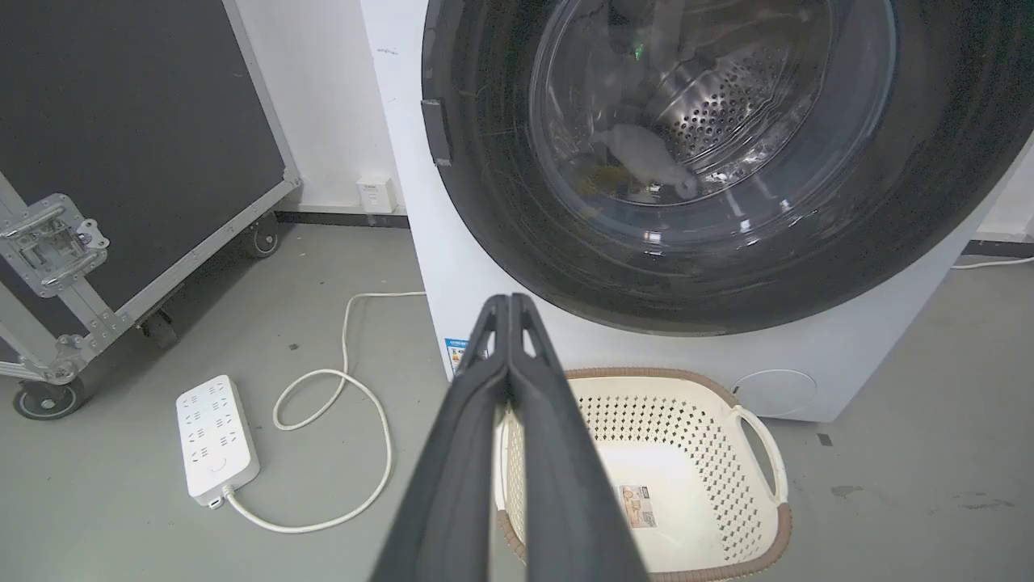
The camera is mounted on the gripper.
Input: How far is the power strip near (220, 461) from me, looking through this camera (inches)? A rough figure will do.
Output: 24 inches
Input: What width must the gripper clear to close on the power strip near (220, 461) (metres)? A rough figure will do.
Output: 0.11 metres
